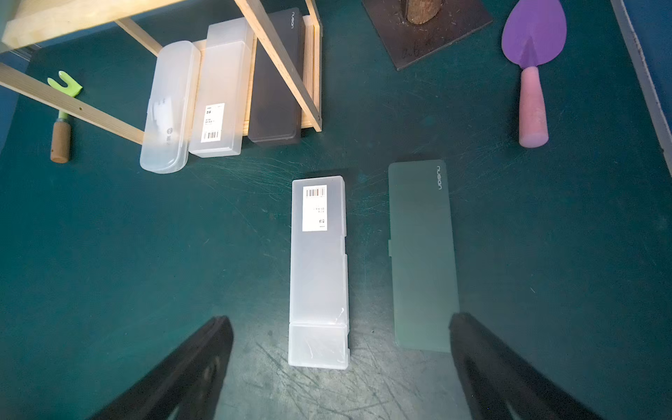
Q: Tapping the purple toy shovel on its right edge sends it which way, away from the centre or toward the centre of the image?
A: Toward the centre
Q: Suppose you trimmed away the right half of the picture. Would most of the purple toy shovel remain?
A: No
